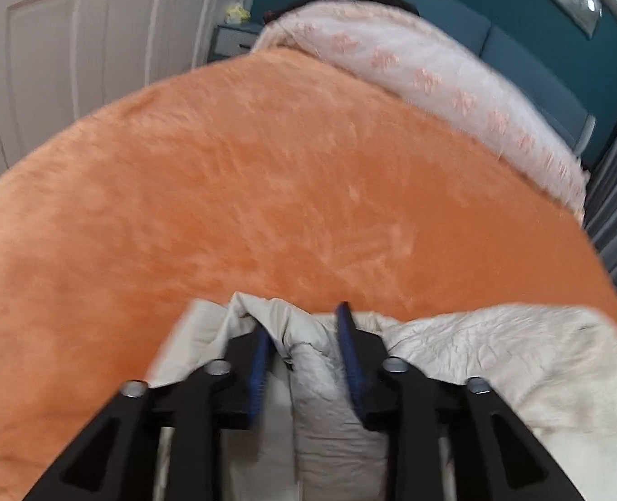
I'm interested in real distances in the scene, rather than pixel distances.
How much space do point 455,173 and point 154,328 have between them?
587 millimetres

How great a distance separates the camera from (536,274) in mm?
387

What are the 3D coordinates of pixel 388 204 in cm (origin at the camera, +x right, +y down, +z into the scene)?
(9.9, -5.7, 33.8)

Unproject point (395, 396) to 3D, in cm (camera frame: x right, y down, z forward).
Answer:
(2.5, 4.1, 6.9)

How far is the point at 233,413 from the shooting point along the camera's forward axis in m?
0.064

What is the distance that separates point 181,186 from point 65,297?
0.145m

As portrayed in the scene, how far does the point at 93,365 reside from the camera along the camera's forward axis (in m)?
0.121

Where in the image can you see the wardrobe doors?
[74, 52]

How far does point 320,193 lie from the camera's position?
302mm

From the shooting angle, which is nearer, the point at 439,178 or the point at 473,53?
the point at 439,178

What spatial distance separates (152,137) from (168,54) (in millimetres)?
1165

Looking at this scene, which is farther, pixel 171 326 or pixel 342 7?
pixel 342 7

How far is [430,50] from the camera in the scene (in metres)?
0.715

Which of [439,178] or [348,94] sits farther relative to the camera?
[348,94]

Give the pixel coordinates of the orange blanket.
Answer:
(255, 193)

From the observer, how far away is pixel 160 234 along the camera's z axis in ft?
0.648

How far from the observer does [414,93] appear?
785 millimetres

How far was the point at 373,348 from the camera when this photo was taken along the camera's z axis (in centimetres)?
9.1

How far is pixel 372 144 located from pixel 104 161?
1.311 ft
